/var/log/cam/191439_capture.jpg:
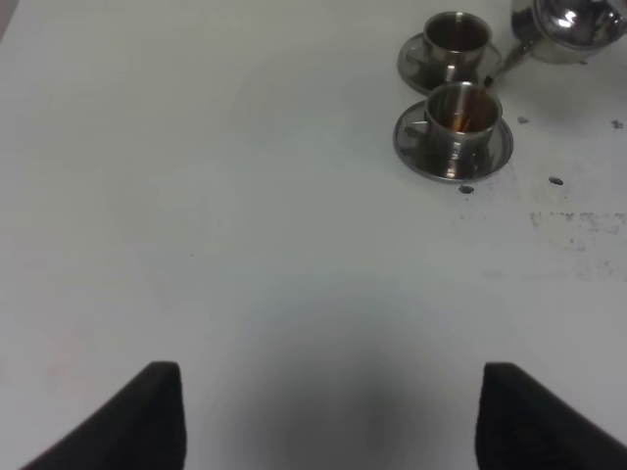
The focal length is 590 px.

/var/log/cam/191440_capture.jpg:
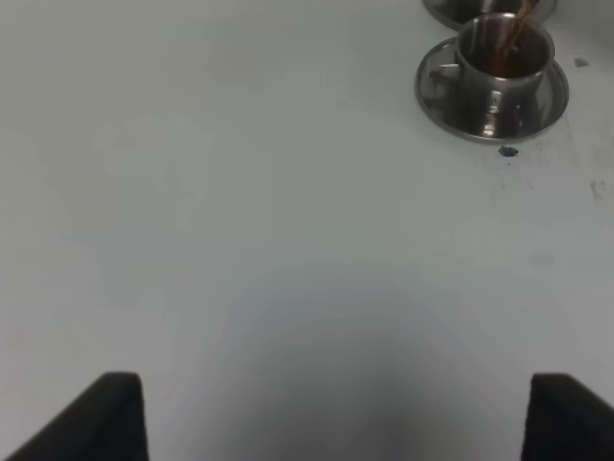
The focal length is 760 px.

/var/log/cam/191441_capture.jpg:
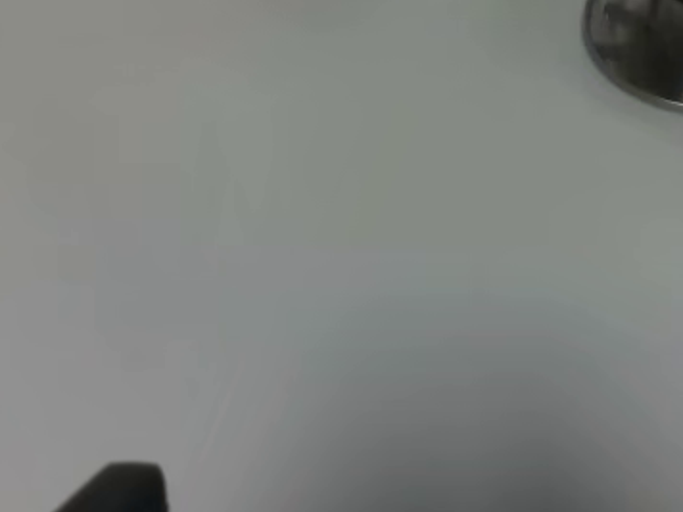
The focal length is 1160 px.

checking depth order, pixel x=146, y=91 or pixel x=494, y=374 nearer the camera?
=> Pixel x=494, y=374.
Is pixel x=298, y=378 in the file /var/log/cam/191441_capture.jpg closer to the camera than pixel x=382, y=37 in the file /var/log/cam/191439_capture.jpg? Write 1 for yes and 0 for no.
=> 1
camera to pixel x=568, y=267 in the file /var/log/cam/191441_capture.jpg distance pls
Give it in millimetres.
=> Approx. 411 mm.
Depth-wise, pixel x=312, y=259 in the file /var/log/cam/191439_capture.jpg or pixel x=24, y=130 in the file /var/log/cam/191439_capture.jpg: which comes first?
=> Pixel x=312, y=259 in the file /var/log/cam/191439_capture.jpg.
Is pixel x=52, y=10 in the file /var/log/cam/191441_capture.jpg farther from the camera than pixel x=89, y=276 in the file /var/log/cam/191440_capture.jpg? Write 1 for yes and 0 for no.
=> 1
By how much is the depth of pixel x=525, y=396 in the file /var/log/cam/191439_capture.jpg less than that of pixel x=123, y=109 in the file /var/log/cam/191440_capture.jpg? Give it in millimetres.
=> 371 mm.
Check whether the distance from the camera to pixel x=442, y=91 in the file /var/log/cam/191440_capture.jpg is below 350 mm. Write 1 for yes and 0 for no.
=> 0
